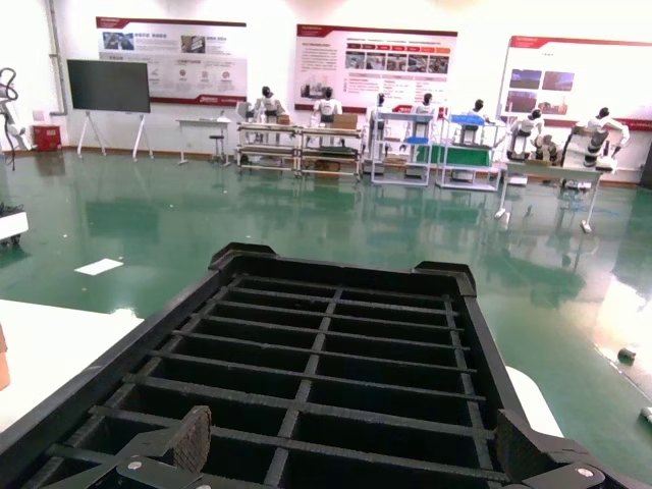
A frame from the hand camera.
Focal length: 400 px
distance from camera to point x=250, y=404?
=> Approx. 32 cm
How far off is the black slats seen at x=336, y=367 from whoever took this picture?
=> Approx. 38 cm
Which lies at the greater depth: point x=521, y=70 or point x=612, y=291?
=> Point x=521, y=70
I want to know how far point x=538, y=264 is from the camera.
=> Approx. 319 cm
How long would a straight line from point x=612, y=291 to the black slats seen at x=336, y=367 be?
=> Approx. 310 cm
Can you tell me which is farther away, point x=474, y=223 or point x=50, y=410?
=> Point x=474, y=223
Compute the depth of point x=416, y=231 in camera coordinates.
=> Approx. 376 cm
